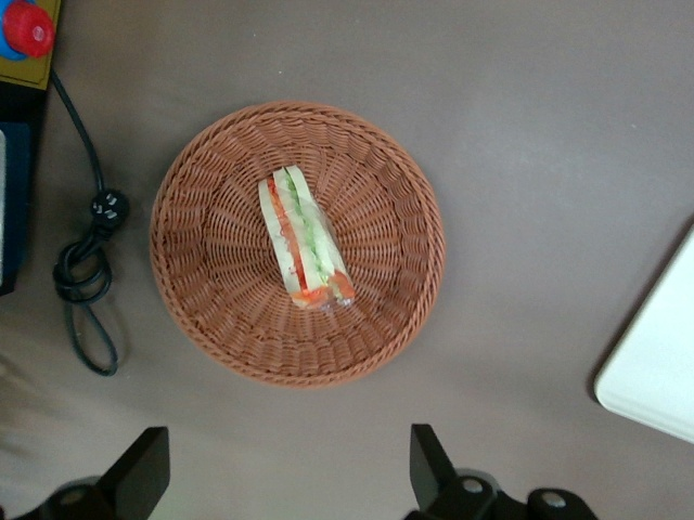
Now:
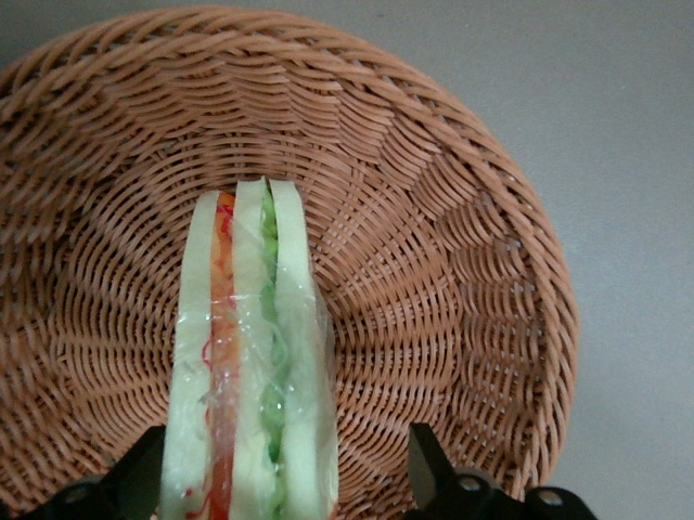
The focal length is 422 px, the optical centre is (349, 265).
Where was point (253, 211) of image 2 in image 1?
[283, 181]
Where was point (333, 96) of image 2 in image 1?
[300, 125]
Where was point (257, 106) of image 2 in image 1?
[271, 138]
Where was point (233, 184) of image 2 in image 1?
[271, 174]
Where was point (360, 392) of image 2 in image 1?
[355, 253]
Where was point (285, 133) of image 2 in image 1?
[286, 145]
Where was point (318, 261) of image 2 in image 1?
[317, 197]
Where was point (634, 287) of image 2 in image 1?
[476, 166]
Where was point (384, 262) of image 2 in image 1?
[347, 189]
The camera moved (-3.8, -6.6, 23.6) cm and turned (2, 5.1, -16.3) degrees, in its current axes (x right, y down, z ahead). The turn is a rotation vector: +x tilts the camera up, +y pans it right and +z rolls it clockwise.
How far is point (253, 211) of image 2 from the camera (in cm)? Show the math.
In image 1: (283, 181)
Lens distortion: small
With the camera's turn undone = (283, 181) rotated by (-2, -5.1, 16.3) degrees = (270, 174)
Parallax in y = 174 - 211 = -37 px
Pixels from centre = 174 - 265 = -91 px
Depth = (focal length · move down - pixels from centre · move ahead) / parallax = (422 · (-6.6) - (-91) · 23.6) / (-37) = (-2785.2 - (-2147.6)) / (-37) = -637.6 / (-37) = 17.2 cm
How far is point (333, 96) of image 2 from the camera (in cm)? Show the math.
In image 1: (300, 125)
Lens distortion: small
With the camera's turn undone = (300, 125) rotated by (-2, -5.1, 16.3) degrees = (302, 126)
Parallax in x = 302 - 333 = -31 px
Pixels from centre = 302 - 349 = -47 px
Depth = (focal length · move right - pixels from centre · move ahead) / parallax = (422 · (-3.8) - (-47) · 23.6) / (-31) = (-1603.6 - (-1109.2)) / (-31) = -494.4 / (-31) = 15.9 cm
